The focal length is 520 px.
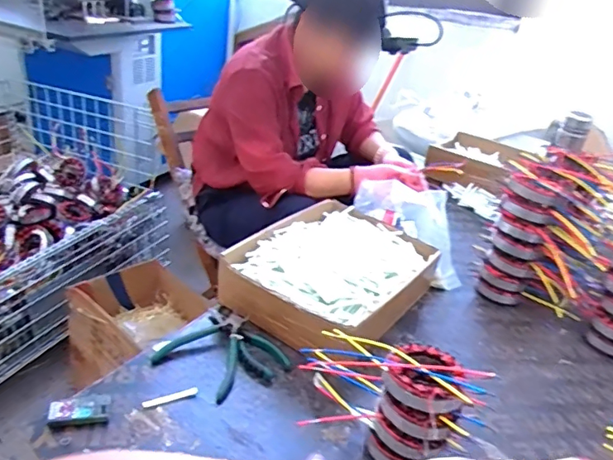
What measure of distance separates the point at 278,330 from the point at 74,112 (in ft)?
3.958

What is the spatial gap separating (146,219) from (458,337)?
103.5 centimetres

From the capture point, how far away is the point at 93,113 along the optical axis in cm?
155.3

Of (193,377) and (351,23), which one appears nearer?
(193,377)

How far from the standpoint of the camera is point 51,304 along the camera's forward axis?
127.5 centimetres

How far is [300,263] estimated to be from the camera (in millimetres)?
797

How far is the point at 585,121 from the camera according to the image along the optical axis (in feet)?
4.415

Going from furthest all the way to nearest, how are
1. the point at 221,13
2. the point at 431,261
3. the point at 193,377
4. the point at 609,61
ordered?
the point at 221,13, the point at 609,61, the point at 431,261, the point at 193,377

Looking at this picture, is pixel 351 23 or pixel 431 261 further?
pixel 351 23

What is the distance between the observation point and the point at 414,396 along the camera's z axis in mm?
539

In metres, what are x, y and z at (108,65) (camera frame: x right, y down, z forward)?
(-0.761, -0.632, 1.953)

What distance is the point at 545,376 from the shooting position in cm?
78.8

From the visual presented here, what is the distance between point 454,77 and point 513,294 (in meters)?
1.372

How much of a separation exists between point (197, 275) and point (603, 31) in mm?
1648

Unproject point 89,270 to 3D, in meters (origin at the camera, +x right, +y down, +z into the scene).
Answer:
(-0.584, 0.108, 1.366)

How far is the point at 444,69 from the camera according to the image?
2095mm

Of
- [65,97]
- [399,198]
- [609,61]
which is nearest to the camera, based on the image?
[399,198]

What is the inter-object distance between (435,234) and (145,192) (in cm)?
93.6

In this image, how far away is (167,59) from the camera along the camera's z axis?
2152mm

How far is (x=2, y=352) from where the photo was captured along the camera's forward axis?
47.28 inches

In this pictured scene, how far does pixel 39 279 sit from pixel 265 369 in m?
0.834

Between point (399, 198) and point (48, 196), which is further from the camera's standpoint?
point (48, 196)

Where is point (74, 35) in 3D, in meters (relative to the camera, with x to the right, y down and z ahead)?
(-0.762, -0.639, 1.659)
